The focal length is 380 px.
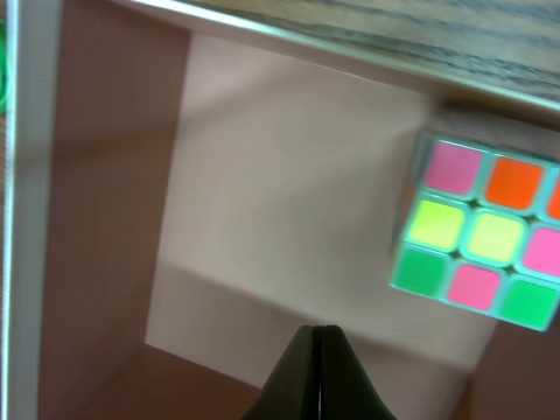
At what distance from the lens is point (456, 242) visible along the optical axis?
0.124 meters

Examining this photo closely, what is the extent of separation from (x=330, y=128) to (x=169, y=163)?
88 mm

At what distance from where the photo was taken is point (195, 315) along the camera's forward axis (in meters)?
0.232

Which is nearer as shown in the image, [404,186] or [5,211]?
[404,186]

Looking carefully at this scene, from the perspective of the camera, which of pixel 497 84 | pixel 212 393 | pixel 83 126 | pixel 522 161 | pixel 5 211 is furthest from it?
pixel 5 211

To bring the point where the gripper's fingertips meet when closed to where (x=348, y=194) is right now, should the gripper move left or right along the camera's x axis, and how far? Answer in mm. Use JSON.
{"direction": "right", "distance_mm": 26}

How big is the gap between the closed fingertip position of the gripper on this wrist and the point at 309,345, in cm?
1.6

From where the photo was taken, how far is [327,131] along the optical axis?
0.182 meters

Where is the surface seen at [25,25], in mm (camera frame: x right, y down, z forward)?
(-70, -51, 110)

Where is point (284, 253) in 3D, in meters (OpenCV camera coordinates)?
(0.003, 0.024, 0.205)

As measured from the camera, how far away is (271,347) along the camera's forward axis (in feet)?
0.730

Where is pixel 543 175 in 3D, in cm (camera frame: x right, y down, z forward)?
(8.2, -1.1, 11.0)

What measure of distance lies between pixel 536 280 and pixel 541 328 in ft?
0.062

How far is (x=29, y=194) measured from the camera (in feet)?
0.418

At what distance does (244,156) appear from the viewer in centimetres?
19.8

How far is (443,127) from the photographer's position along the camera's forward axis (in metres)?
0.166

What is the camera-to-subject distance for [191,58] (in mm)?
193

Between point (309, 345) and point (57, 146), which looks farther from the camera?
point (57, 146)

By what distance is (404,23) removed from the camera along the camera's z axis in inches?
6.33

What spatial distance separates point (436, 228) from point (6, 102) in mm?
225

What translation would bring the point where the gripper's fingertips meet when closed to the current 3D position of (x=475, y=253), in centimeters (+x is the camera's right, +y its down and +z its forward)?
(5.8, -2.0, 2.8)

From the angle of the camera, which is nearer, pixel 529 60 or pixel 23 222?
pixel 23 222

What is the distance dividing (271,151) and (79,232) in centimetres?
9.2

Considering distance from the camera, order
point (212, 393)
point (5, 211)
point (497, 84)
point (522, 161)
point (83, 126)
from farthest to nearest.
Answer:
point (5, 211), point (212, 393), point (497, 84), point (83, 126), point (522, 161)

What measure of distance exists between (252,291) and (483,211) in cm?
13.5

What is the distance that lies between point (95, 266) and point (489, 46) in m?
0.193

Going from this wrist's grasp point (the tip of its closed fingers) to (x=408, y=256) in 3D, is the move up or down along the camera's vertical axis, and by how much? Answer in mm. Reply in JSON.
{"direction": "up", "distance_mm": 18}
